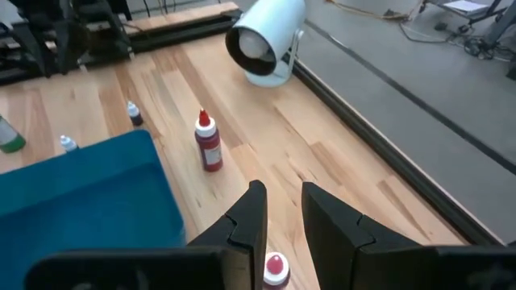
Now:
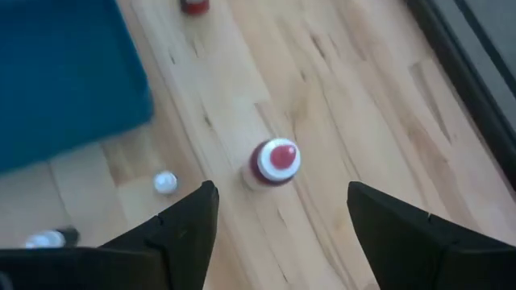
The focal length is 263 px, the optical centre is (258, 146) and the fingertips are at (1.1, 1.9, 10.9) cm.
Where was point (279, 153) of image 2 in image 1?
[272, 262]
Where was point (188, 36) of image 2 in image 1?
[208, 187]
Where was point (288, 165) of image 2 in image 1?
[279, 270]
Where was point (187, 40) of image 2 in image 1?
[208, 189]
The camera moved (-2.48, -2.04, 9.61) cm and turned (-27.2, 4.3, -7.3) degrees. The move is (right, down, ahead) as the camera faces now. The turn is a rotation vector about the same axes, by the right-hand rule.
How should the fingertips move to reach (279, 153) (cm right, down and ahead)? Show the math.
In image 1: (272, 262)
Lens distortion: small
Without the rotation = (272, 262) rotated by (27.2, -4.3, 7.3) degrees = (246, 130)
Shift in x = 246 − 279 = -33 px
Pixels from centre = 246 − 258 = -12 px
Depth = (focal length × move right − pixels from centre × move ahead) ÷ shift = (263 × (-2.48) − (-12) × 9.61) ÷ (-33) = (-652.24 − (-115.32)) ÷ (-33) = -536.92 ÷ (-33) = 16.3 cm
Right of the camera = (x − centre x) × depth ÷ focal length = (279 − 258) × 16.3 ÷ 263 = 1.3 cm
Down from the camera = (y − centre y) × depth ÷ focal length = (153 − 146) × 16.3 ÷ 263 = 0.4 cm
From the fingertips = (right, down, depth) − fingertips = (1.3, 0.4, 16.3) − (1.1, 1.9, 10.9) = (0.2, -1.5, 5.4) cm
Between the fingers? no
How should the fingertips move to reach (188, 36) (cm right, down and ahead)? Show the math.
In image 1: (208, 187)
Lens distortion: small
Without the rotation = (208, 187) rotated by (27.2, -4.3, 7.3) degrees = (187, 50)
Shift in y = 50 − 36 = 14 px
Pixels from centre = 50 − 146 = -96 px
Depth = (focal length × move down − pixels from centre × move ahead) ÷ shift = (263 × (-2.04) − (-96) × 9.61) ÷ 14 = (-536.52 − (-922.56)) ÷ 14 = 386.04 ÷ 14 = 27.6 cm
Right of the camera ≈ -7.5 cm
Down from the camera ≈ -11.7 cm
From the fingertips = (right, down, depth) − fingertips = (-7.5, -11.7, 27.6) − (1.1, 1.9, 10.9) = (-8.6, -13.6, 16.7) cm
Between the fingers? no
